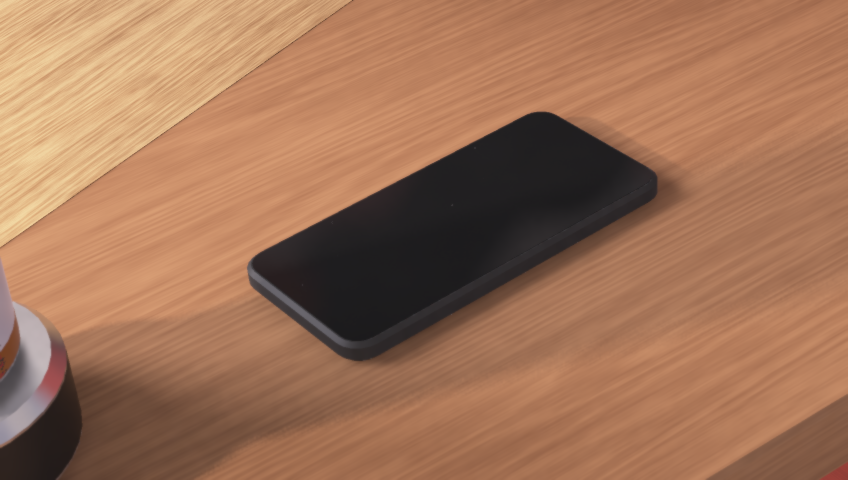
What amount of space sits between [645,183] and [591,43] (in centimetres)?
11.3

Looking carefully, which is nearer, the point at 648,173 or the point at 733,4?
the point at 648,173

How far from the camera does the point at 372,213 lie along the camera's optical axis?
26.92 inches

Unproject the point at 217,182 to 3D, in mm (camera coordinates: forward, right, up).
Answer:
(722, -77, 22)

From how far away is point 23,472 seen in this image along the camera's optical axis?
576 mm

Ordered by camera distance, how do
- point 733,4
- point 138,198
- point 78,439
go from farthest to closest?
point 733,4
point 138,198
point 78,439

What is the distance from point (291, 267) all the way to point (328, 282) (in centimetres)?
1.6

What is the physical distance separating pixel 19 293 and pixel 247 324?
0.283 feet

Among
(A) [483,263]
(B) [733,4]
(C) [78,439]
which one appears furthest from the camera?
(B) [733,4]

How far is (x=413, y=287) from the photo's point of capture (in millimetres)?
647

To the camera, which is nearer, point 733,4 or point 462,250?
point 462,250

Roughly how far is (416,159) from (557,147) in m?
0.054

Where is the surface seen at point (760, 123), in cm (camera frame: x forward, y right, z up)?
(72.5, 12.7, 4.4)

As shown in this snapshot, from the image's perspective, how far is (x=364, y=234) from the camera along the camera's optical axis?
67.4cm

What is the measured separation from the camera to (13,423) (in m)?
0.569

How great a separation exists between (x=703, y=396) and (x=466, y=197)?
0.418 feet

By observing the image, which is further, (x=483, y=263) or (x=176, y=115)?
(x=176, y=115)

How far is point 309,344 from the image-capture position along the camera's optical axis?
64.1 centimetres

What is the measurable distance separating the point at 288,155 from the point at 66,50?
5.26 inches

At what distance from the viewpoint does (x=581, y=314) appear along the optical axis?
64.2 cm

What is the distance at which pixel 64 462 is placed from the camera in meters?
0.593

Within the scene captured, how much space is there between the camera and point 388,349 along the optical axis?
0.633 metres

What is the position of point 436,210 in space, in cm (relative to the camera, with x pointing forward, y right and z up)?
(68.2, 0.4, 1.0)
